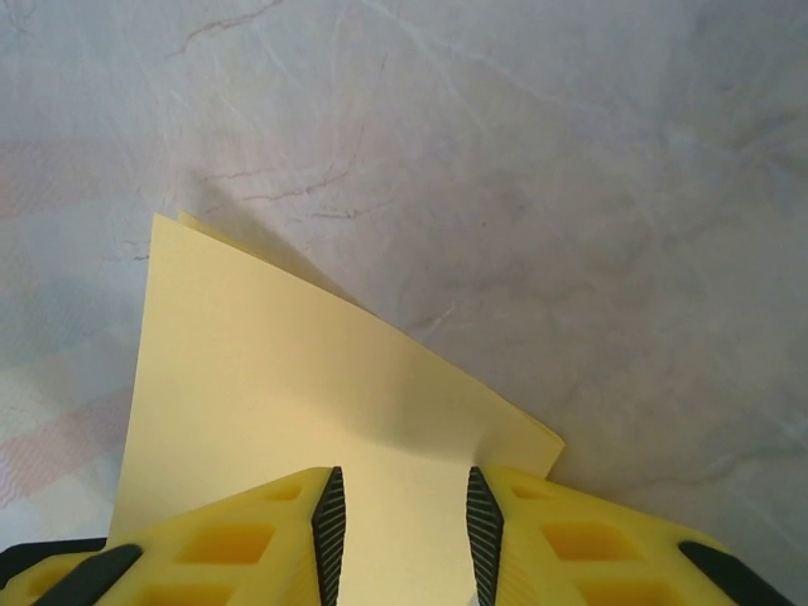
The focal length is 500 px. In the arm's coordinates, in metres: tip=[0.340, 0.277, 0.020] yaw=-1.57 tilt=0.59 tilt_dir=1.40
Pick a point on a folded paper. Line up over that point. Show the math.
Folded paper: at (279, 380)
Going straight down, the gripper lands at: (425, 471)
Error right in the picture ≈ -0.039 m
Error up in the picture ≈ 0.009 m
Picture right, in the arm's axes = (cos(yaw), sin(yaw)) = (cos(-1.57), sin(-1.57)) = (0.001, -1.000)
Picture up, in the arm's axes = (-sin(yaw), cos(yaw)) = (1.000, 0.001)
Move = error right × picture right + error up × picture up = -0.039 × (0.001, -1.000) + 0.009 × (1.000, 0.001) = (0.009, 0.039) m
Target = tip + move = (0.340, 0.277) + (0.009, 0.039) = (0.349, 0.316) m
Distance to move = √(0.009² + 0.039²) = 0.040 m
Already lined up (within 0.02 m)? 0.040 ≥ 0.02, so no
